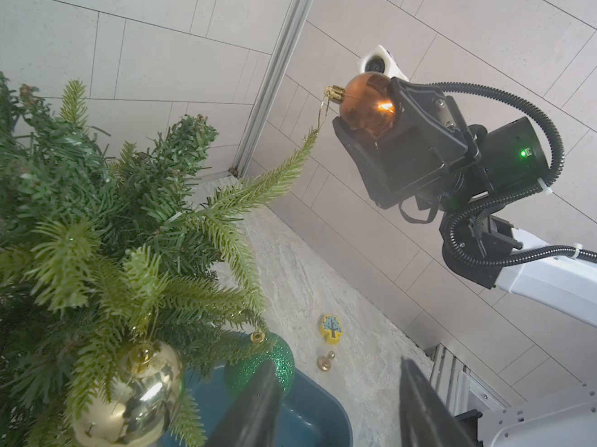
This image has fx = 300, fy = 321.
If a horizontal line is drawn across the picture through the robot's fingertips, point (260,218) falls above it.
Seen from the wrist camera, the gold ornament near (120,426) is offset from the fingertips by 117 millimetres left.
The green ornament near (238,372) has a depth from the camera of 232 millimetres.
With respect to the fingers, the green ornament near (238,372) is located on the left.
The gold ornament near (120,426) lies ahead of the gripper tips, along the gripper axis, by 30 millimetres.
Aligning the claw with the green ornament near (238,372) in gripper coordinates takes 77 millimetres left and 128 millimetres down.
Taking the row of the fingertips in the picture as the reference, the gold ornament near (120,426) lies below it.
